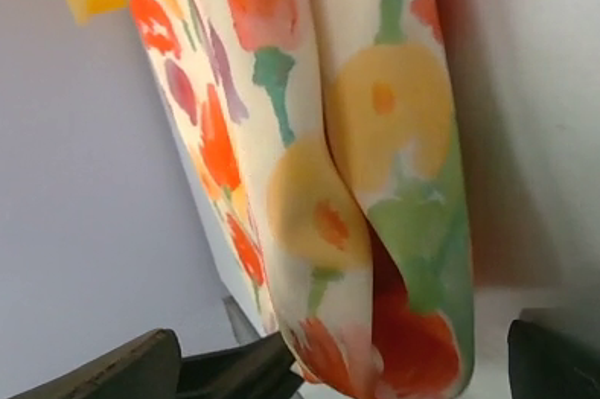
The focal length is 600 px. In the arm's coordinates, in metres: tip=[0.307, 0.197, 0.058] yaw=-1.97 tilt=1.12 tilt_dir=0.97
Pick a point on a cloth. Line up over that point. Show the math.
Cloth: at (285, 14)
Spot straight below the gripper: (460, 296)
Error right in the picture ≈ -0.017 m
Error up in the picture ≈ 0.073 m
Picture right, in the arm's axes = (cos(yaw), sin(yaw)) = (cos(-1.97), sin(-1.97)) = (-0.389, -0.921)
Picture up, in the arm's axes = (-sin(yaw), cos(yaw)) = (0.921, -0.389)
Move = error right × picture right + error up × picture up = -0.017 × (-0.389, -0.921) + 0.073 × (0.921, -0.389) = (0.074, -0.013) m
Target = tip + move = (0.307, 0.197) + (0.074, -0.013) = (0.381, 0.184) m
Distance to move = √(0.074² + (-0.013)²) = 0.075 m
Lined up already (within 0.02 m)? 0.075 ≥ 0.02, so no
